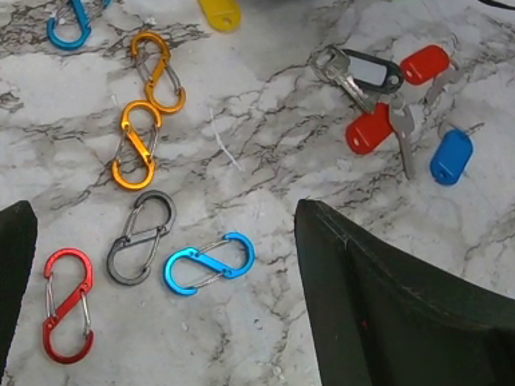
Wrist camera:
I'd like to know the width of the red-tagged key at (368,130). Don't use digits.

Twenty-two millimetres

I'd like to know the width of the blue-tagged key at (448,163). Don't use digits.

Twenty-four millimetres

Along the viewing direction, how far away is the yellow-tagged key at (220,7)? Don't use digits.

Three hundred thirty-three millimetres

